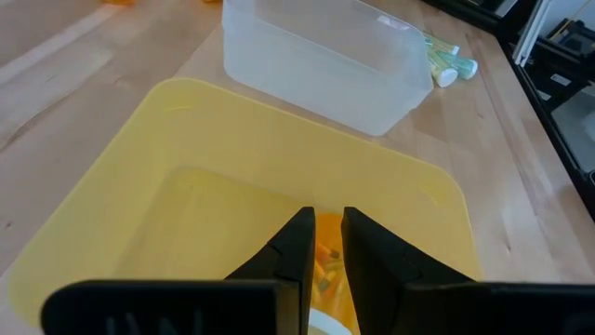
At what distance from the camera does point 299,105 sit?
0.29 meters

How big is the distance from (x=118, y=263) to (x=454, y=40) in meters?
0.62

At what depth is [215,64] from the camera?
0.945ft

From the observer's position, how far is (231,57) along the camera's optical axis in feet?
0.87

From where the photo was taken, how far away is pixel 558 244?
29.8 cm

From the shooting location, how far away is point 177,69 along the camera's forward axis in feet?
0.88

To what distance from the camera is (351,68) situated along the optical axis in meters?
0.25

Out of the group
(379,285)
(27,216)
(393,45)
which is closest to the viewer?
(379,285)

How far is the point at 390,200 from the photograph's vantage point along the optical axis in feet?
0.70

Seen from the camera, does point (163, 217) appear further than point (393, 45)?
No

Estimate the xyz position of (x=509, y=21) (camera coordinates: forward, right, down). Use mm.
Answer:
(636, 448, -317)

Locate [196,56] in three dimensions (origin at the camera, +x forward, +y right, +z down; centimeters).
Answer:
(28.6, -9.9, -10.9)

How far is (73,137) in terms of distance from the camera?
196 millimetres

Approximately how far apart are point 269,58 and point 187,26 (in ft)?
0.39

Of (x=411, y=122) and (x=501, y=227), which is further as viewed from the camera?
(x=411, y=122)

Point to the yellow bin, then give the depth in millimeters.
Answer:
[167, 148], 196 millimeters

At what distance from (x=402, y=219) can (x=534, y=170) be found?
26.0cm

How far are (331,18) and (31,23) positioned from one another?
0.892 feet
